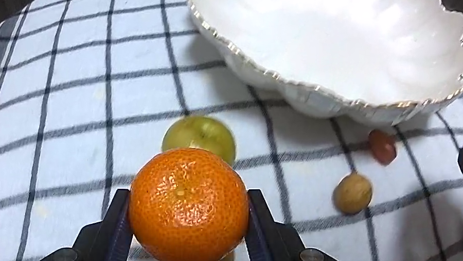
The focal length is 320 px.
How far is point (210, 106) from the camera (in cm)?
25.7
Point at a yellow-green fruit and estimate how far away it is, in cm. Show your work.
Pixel: (204, 132)
Edge pixels: (168, 130), (235, 144)
Size in pixels = sqrt((235 - 168)^2 + (144 - 130)^2) = 68 px
Real size ≈ 4.3 cm
Distance = focal length * real size / size in pixels = 320 * 4.3 / 68 = 20.2 cm
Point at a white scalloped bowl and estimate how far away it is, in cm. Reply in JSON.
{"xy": [330, 25], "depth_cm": 30.5}
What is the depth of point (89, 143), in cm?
24.0
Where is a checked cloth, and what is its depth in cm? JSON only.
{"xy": [81, 85], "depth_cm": 27.7}
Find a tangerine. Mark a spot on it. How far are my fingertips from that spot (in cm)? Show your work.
Where the fingertips would meet: pixel (186, 199), depth ≈ 13.1 cm
Tangerine: pixel (190, 199), depth ≈ 9.7 cm
Ahead = object depth - fingertip depth = 9.7 - 13.1 = -3.4 cm
Right of the fingertips ≈ 0.1 cm
Down from the fingertips ≈ -0.9 cm
Total distance = sqrt(ahead^2 + right^2 + down^2) = sqrt((-3.4)^2 + 0.1^2 + (-0.9)^2) = 3.5 cm
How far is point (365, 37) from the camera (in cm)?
28.9
